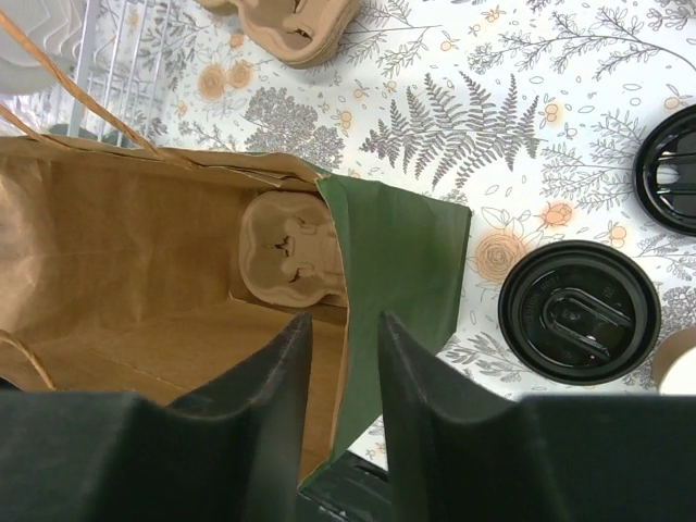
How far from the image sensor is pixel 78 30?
1.756ft

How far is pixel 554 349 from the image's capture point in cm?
25.5

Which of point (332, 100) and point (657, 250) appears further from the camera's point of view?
point (332, 100)

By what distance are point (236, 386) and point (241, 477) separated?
0.087 ft

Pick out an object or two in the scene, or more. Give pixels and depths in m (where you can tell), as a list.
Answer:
- loose black lid (674,169): 0.298 m
- moulded cup carrier (291,252): 0.381 m
- green wall (397,261)

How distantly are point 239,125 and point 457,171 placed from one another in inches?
9.69

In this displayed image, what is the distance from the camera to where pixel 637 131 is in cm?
31.3

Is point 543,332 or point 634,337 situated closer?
point 634,337

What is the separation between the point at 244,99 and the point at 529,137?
0.297m

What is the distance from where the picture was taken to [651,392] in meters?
0.322

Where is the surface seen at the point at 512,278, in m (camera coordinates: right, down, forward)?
(0.104, 0.008, 0.270)

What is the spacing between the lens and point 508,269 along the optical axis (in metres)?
0.360

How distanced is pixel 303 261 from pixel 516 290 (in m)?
0.186

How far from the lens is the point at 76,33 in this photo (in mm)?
532

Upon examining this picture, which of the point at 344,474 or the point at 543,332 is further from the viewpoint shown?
the point at 344,474

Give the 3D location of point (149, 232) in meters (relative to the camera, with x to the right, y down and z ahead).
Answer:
(-0.144, -0.024, 0.308)

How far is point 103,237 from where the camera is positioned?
10.89 inches

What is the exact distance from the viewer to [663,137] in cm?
28.8
